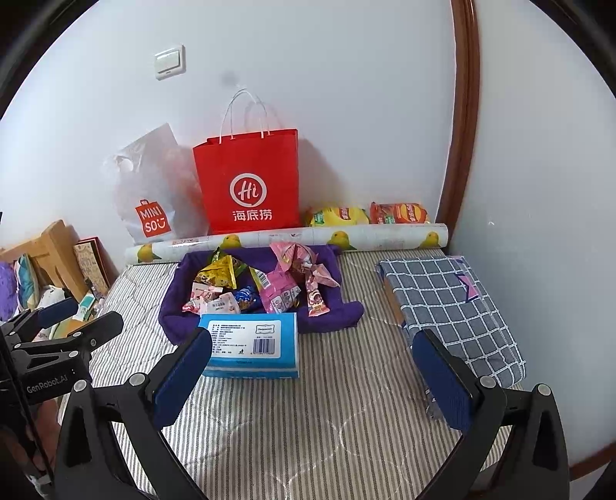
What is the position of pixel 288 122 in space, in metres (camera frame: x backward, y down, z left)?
(-0.519, -0.351, 0.062)

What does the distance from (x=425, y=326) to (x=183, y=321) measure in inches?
16.32

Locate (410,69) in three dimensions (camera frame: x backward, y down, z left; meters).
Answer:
(-0.428, -0.507, -0.257)

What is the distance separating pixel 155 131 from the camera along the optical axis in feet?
1.219

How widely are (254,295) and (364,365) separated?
24.0 cm

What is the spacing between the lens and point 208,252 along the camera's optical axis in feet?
1.710

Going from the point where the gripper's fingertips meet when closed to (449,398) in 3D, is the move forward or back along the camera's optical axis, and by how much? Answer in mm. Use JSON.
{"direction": "back", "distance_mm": 61}

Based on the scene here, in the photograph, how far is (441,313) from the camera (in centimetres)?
38.7

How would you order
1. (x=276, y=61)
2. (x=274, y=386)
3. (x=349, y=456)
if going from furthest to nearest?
1. (x=276, y=61)
2. (x=274, y=386)
3. (x=349, y=456)

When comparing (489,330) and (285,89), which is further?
(285,89)

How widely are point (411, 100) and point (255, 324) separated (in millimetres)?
649

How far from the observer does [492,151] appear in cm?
43.6

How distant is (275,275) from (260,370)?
164 millimetres

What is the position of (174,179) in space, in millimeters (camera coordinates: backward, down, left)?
(-458, -191, 318)

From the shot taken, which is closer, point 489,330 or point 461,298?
point 489,330

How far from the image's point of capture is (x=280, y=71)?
431 mm

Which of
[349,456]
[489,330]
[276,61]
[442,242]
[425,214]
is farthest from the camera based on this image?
[425,214]

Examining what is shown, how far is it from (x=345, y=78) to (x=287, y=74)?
0.143 metres

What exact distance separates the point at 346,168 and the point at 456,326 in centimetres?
47.9

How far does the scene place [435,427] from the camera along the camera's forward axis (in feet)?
0.818

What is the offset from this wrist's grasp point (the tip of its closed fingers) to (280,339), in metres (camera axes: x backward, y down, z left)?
(-0.191, 0.072, 0.047)

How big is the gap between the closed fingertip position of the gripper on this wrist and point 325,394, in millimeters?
239

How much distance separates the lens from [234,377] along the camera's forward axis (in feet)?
1.048

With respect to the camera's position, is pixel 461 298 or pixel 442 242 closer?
pixel 461 298

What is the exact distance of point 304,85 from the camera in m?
0.461

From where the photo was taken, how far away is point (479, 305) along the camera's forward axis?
39.2 cm

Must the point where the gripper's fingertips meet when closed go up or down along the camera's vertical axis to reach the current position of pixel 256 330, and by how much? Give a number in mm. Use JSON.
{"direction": "down", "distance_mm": 64}
